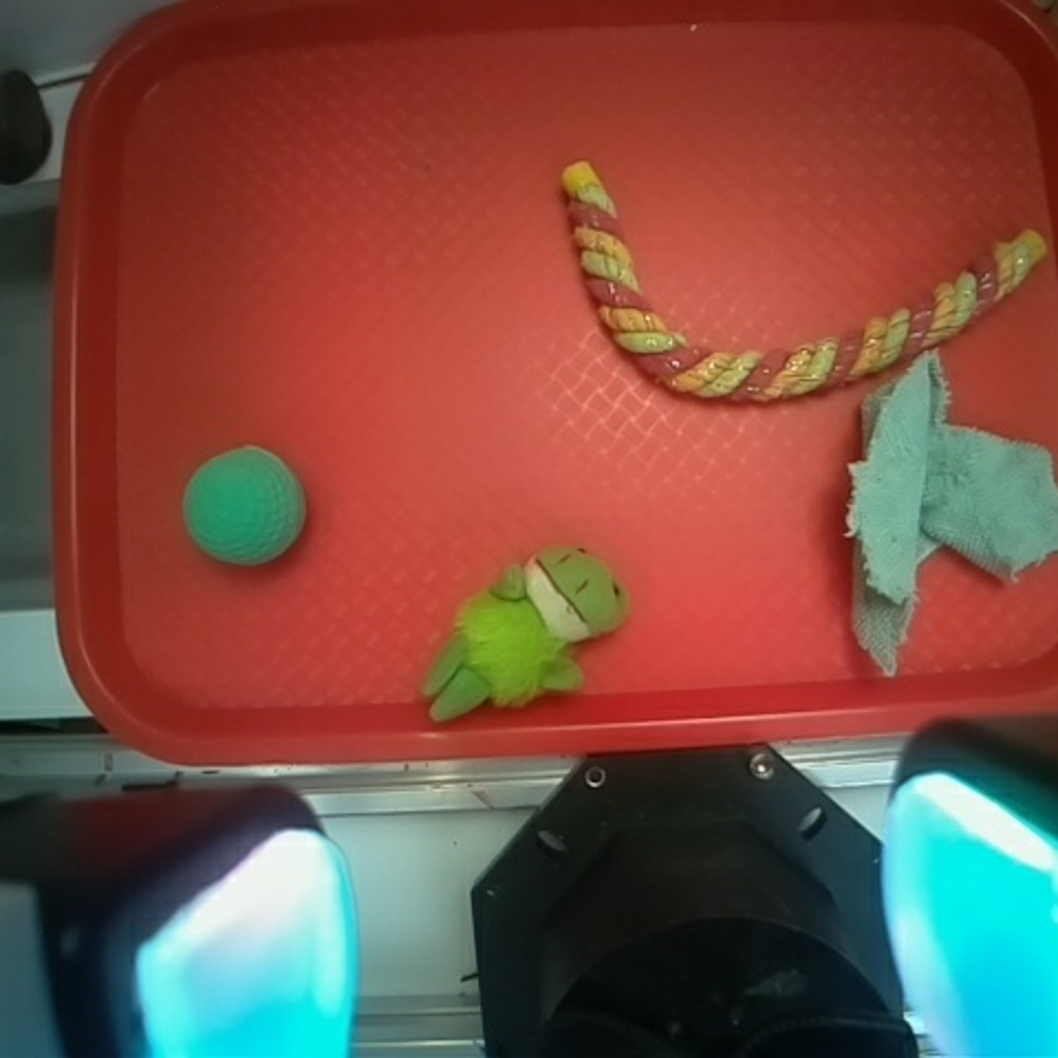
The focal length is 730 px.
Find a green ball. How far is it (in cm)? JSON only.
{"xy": [247, 503], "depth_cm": 23.9}
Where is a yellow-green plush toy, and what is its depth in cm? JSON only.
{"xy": [523, 631], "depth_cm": 23.9}
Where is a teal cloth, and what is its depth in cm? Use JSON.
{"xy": [935, 508], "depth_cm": 26.2}
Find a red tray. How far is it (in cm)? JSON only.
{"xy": [353, 265], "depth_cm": 27.3}
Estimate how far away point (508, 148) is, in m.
0.274
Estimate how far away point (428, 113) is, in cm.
27.4
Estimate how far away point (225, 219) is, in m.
0.273
